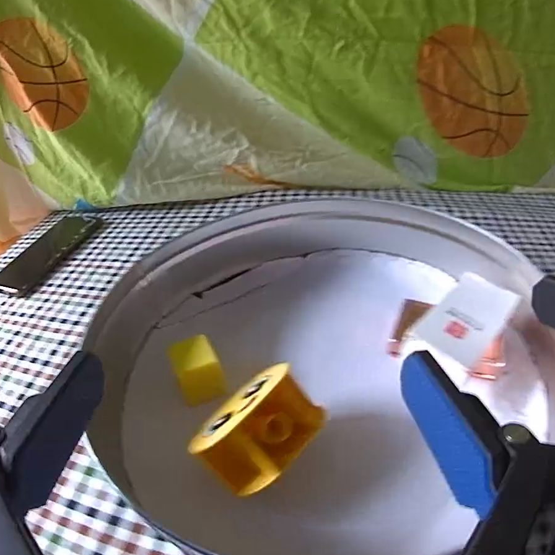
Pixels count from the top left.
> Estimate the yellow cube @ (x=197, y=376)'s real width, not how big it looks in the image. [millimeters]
27 mm
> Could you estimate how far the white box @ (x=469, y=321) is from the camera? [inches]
7.1 in
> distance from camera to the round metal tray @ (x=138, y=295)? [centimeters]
24.6 cm
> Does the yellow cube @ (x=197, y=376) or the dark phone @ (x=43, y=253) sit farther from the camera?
the dark phone
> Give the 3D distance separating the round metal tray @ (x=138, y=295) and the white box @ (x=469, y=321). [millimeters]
207 mm
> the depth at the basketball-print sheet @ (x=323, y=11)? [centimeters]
32.5 cm
